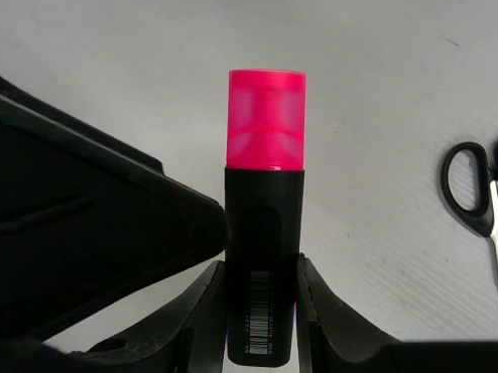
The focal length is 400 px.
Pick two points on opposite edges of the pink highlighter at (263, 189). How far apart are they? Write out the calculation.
Actual span ~ 10.1 cm
Endpoints: (261, 365), (266, 70)
Span in pixels = sqrt((266 - 261)**2 + (365 - 70)**2) = 295 px
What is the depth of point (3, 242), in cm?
7.9
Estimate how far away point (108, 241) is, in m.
0.089
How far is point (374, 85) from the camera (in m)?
0.275
